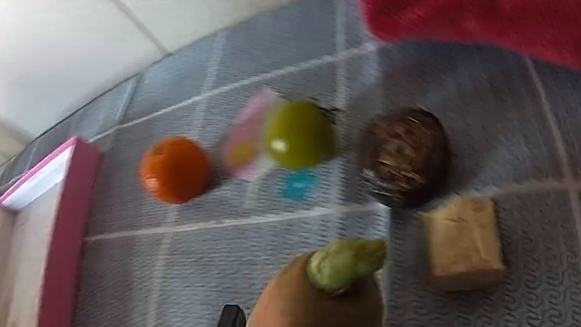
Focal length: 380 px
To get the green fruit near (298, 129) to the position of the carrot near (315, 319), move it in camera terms 2 millimeters to the right, 61 millimeters down and 87 millimeters back.
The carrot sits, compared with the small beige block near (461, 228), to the left in the photo.
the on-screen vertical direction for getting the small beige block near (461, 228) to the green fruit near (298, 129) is up
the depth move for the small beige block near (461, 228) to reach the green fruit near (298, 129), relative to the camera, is farther
